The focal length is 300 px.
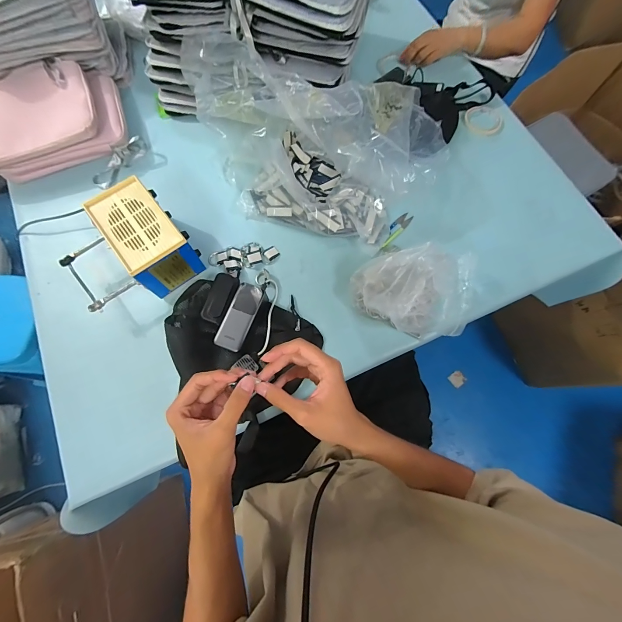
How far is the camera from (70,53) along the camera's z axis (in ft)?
2.258

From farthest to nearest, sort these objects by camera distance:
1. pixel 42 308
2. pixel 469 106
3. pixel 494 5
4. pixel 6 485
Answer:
pixel 6 485
pixel 494 5
pixel 469 106
pixel 42 308

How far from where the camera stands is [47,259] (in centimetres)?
63.3

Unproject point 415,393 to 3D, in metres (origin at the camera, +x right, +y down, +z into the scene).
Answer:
(0.223, 0.177, 0.642)

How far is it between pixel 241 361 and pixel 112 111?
0.669 meters

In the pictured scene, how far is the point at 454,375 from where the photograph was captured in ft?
4.268

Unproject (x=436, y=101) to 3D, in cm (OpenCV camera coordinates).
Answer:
(30.9, -51.5, 73.6)

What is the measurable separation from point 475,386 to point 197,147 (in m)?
1.402

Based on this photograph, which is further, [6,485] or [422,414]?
[6,485]

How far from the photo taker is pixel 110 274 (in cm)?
64.5

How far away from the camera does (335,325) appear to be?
60.1 cm

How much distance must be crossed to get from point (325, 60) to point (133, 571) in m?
1.262

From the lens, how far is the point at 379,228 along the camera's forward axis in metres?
0.651

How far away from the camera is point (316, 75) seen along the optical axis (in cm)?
64.8

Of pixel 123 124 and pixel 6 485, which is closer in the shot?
pixel 123 124

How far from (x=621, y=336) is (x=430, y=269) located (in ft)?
2.759

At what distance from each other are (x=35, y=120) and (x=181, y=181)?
30.8 cm

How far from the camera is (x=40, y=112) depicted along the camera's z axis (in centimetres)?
65.0

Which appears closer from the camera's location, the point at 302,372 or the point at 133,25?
the point at 302,372

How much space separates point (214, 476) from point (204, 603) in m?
0.147

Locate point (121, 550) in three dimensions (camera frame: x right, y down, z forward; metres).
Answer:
(-0.456, 0.577, 0.721)

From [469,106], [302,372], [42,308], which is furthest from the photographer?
[469,106]

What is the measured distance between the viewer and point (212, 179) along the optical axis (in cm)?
71.3
